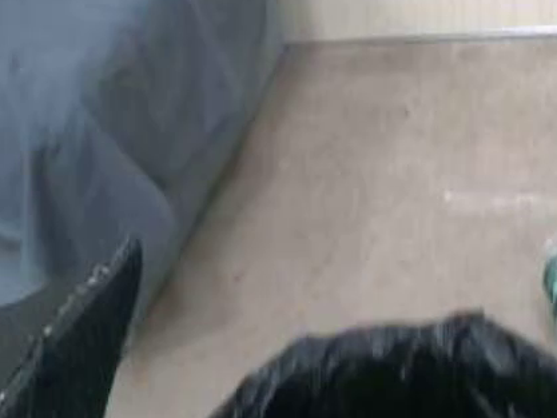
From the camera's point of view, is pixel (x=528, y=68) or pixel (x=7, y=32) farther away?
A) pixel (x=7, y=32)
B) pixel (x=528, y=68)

B

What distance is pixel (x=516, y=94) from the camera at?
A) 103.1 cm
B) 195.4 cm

A

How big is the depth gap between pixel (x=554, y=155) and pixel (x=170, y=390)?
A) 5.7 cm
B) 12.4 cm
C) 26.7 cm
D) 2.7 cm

B

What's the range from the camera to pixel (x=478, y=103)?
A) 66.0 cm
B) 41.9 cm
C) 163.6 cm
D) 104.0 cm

D

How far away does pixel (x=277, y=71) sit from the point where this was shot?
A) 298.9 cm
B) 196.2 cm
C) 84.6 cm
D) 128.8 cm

D

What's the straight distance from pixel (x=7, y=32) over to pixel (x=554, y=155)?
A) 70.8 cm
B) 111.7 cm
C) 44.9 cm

A

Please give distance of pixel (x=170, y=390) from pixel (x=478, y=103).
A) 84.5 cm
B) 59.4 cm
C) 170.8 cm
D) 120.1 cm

B

